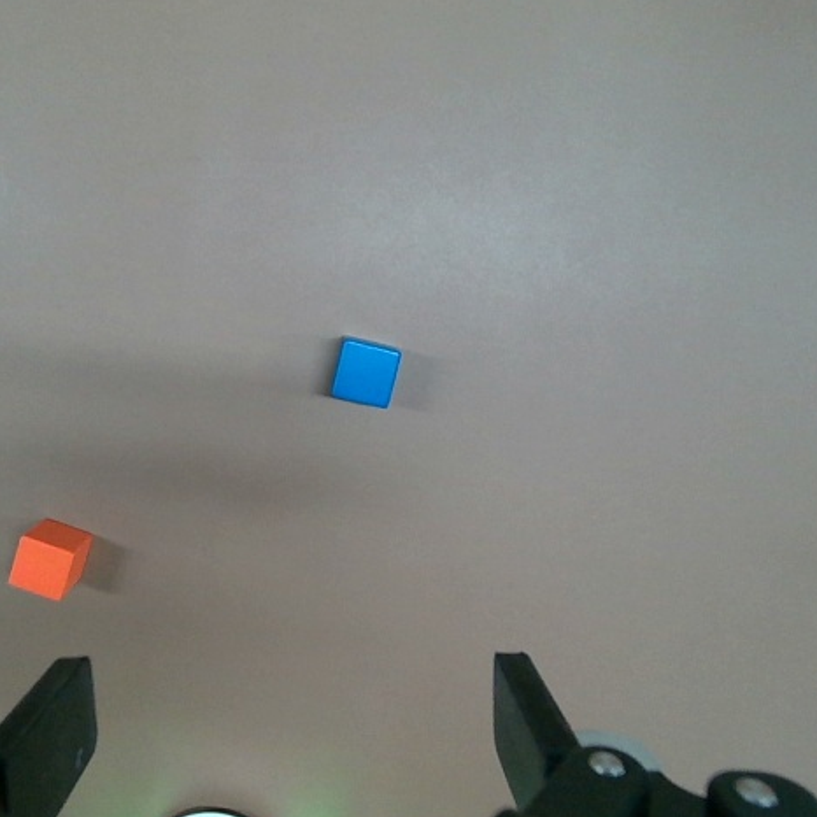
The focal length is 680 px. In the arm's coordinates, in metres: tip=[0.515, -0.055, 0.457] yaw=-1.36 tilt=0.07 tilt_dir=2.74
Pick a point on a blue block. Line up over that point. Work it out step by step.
Blue block: pixel (367, 363)
Spot straight below the gripper: (341, 402)
Gap right in the image ≈ 0.021 m
Gap up in the image ≈ 0.033 m
Image right, in the arm's axes = (cos(yaw), sin(yaw)) = (cos(-1.36), sin(-1.36)) = (0.209, -0.978)
Image up, in the arm's axes = (-sin(yaw), cos(yaw)) = (0.978, 0.209)
Move = gap right * image right + gap up * image up = 0.021 * (0.209, -0.978) + 0.033 * (0.978, 0.209) = (0.037, -0.014) m
Goal = tip + move = (0.515, -0.055) + (0.037, -0.014) = (0.552, -0.069) m
Distance to move = sqrt(0.037^2 + (-0.014)^2) = 0.040 m
Lined up to begin with (within 0.02 m)? 0.040 >= 0.02, so no
